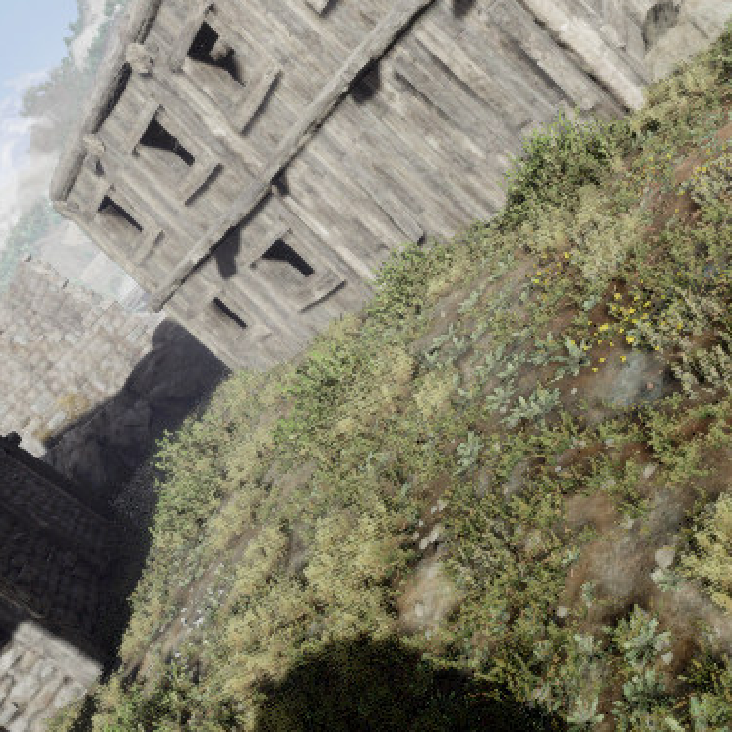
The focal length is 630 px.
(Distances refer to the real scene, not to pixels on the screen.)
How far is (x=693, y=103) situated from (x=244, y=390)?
9476mm

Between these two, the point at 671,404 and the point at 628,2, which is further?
the point at 628,2

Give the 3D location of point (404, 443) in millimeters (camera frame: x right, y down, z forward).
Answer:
(349, 683, 5997)

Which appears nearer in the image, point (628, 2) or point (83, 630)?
point (628, 2)

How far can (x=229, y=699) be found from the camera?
549 cm

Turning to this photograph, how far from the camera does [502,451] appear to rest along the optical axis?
4790 millimetres

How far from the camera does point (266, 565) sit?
21.2 feet

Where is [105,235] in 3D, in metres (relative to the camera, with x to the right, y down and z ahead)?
(-5.19, -2.64, 12.12)

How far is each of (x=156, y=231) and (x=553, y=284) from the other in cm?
822

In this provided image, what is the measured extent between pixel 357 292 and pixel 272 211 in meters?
1.93

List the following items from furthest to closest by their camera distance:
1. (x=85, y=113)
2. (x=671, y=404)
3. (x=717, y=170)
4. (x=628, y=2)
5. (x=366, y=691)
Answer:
1. (x=85, y=113)
2. (x=628, y=2)
3. (x=717, y=170)
4. (x=366, y=691)
5. (x=671, y=404)

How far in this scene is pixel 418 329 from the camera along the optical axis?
7500 millimetres

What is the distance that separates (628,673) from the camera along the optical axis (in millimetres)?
2964

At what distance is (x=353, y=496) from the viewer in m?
6.22

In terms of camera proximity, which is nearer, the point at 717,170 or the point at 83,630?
the point at 717,170

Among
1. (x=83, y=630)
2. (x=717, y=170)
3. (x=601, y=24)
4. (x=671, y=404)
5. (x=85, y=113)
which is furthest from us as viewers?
(x=85, y=113)

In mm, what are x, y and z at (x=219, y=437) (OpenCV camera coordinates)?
(-2637, 1218, 11418)

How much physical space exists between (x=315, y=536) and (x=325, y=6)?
603 cm

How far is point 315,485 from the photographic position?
7050 millimetres

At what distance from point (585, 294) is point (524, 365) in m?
0.77

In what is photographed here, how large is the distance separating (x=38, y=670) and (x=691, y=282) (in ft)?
28.5

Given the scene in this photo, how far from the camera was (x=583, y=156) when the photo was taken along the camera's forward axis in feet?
22.2

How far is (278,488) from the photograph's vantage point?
777cm
